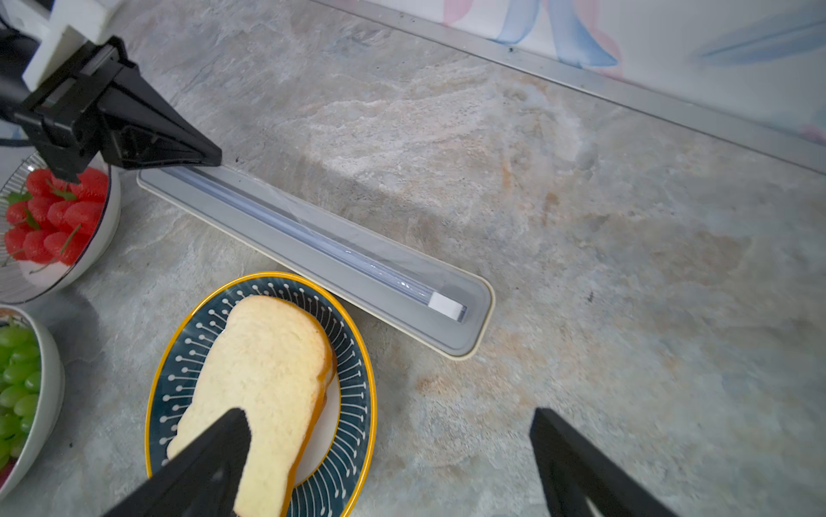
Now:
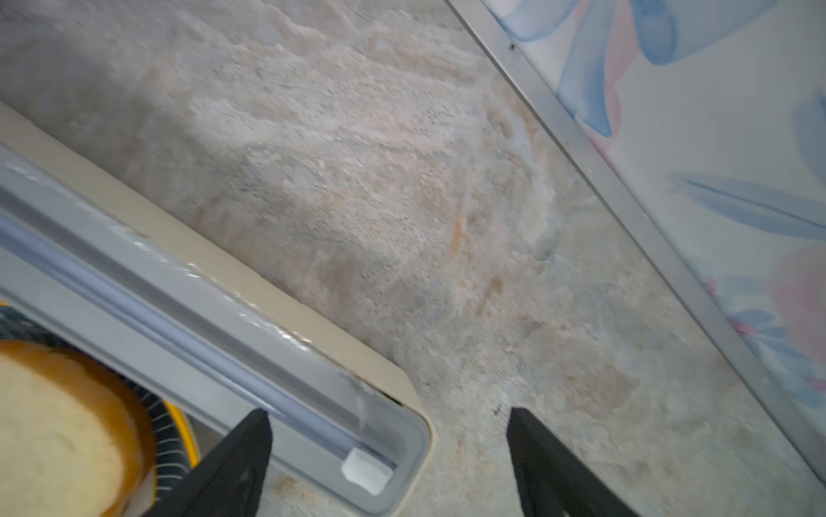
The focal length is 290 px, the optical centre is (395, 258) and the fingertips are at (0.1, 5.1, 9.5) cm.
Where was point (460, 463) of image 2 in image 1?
[569, 349]
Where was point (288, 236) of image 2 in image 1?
[389, 215]
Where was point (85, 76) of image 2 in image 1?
[274, 173]
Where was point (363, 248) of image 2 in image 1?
[439, 207]
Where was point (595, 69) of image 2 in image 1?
[575, 26]
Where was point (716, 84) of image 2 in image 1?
out of view
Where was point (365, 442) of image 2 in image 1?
[443, 293]
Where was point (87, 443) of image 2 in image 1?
[305, 334]
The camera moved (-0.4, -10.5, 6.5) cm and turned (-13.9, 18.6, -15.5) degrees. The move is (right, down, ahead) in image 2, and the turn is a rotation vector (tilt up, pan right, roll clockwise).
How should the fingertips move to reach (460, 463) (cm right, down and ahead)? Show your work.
Match in image 1: (569, 349)
Lens distortion: small
With the camera's turn undone = (569, 349) rotated by (13.9, -18.6, 15.5) degrees = (438, 295)
Disparity in y = 295 - 463 = -168 px
Pixels from centre = 295 - 258 = 37 px
Depth = (focal length × move down - pixels from centre × move ahead) / disparity = (290 × (-10.5) - 37 × 6.5) / (-168) = (-3045 - 240.5) / (-168) = -3285.5 / (-168) = 19.6 cm
Right of the camera ≈ 4.4 cm
Down from the camera ≈ 13.0 cm
Offset = (right, down, depth) - fingertips = (4.4, 13.0, 19.6) - (0.1, 5.1, 9.5) = (4.3, 7.9, 10.1) cm
Would closing now pinch that exact spot? no
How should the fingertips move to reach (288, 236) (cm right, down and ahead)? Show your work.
Match in image 1: (389, 215)
Lens distortion: small
With the camera's turn undone = (389, 215) rotated by (13.9, -18.6, 15.5) degrees = (312, 120)
Disparity in y = 120 - 236 = -116 px
Pixels from centre = 120 - 258 = -138 px
Depth = (focal length × move down - pixels from centre × move ahead) / disparity = (290 × (-10.5) - (-138) × 6.5) / (-116) = (-3045 - (-897)) / (-116) = -2148 / (-116) = 18.5 cm
Right of the camera = (x - centre x) × depth / focal length = (288 - 395) × 18.5 / 290 = -6.8 cm
Down from the camera = (y - centre y) × depth / focal length = (236 - 258) × 18.5 / 290 = -1.4 cm
Offset = (right, down, depth) - fingertips = (-6.8, -1.4, 18.5) - (0.1, 5.1, 9.5) = (-6.9, -6.5, 9.0) cm
Would closing now pinch that exact spot? no
